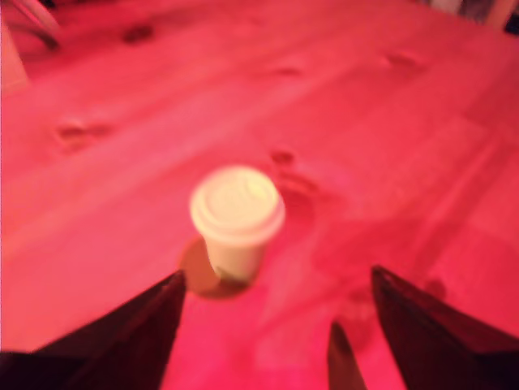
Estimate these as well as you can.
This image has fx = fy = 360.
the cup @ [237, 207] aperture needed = 3.4 cm
